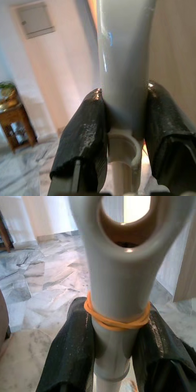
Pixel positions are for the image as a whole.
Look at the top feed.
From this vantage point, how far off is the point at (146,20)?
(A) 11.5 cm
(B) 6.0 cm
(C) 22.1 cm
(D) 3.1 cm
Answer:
(B)
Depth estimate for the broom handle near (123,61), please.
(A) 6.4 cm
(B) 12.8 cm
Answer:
(A)
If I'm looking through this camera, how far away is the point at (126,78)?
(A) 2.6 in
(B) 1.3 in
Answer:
(A)
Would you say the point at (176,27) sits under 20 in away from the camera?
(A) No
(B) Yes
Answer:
(A)
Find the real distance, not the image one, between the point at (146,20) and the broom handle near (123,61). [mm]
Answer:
17 mm.
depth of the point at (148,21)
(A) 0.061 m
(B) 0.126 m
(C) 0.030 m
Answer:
(A)
